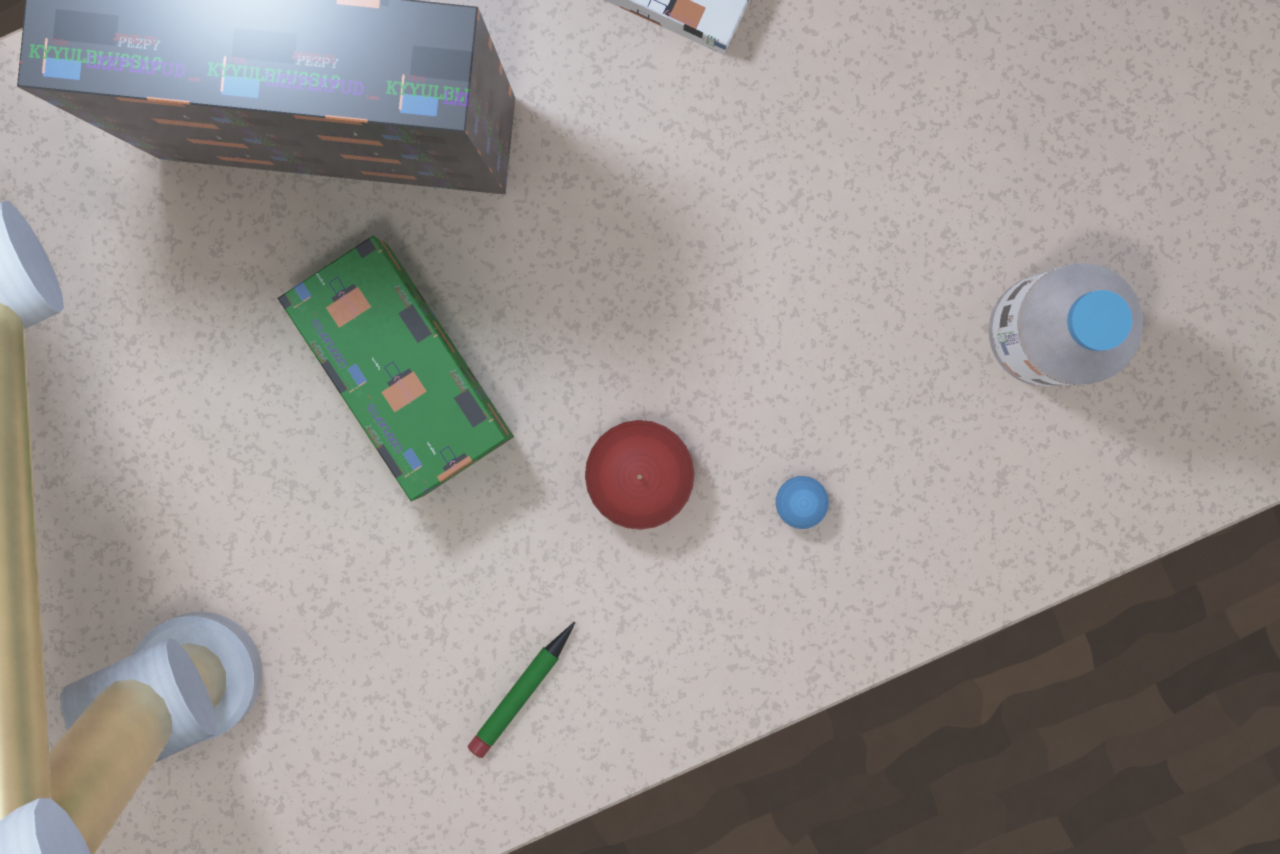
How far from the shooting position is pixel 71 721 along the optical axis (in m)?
1.066

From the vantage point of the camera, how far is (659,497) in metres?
1.192

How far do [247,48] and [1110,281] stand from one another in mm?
455

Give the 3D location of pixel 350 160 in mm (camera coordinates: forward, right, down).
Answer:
(1136, -151, -139)

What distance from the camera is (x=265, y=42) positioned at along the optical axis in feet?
3.142

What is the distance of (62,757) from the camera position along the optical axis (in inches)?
36.45

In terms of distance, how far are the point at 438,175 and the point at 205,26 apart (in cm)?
23.1

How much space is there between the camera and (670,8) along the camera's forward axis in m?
1.205

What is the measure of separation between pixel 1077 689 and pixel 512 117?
3.145 feet

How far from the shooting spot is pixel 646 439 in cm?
119.5

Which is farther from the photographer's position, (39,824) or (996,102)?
(996,102)

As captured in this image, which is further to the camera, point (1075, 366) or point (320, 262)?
point (320, 262)

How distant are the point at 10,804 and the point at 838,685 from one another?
560 millimetres

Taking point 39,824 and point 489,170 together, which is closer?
point 39,824

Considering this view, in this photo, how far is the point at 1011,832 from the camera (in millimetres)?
1966

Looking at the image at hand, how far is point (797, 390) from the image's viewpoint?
1.245 m

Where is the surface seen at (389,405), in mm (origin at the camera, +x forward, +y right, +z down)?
(1171, -135, -12)
